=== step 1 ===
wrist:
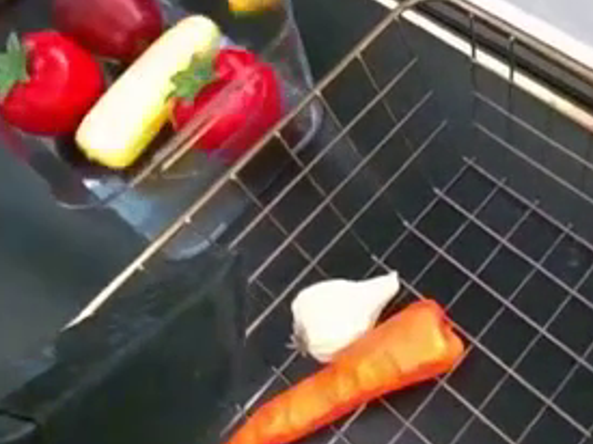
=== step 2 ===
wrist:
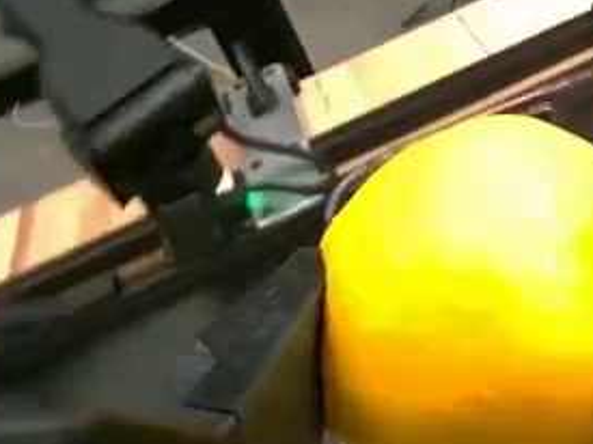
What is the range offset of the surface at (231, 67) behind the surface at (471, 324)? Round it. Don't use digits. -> Seventy-one centimetres
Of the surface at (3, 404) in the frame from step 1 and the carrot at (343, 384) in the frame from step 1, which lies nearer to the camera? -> The surface at (3, 404) in the frame from step 1
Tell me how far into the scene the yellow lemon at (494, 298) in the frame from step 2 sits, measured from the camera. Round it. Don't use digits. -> Eight centimetres
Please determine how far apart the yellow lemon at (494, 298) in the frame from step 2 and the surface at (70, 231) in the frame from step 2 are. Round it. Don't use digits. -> Fifty-six centimetres
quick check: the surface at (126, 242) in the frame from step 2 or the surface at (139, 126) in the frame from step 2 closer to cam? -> The surface at (139, 126) in the frame from step 2
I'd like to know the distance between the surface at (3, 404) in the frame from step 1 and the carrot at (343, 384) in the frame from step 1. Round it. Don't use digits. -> Thirty-two centimetres
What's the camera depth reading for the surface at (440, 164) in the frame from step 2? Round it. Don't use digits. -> Nine centimetres
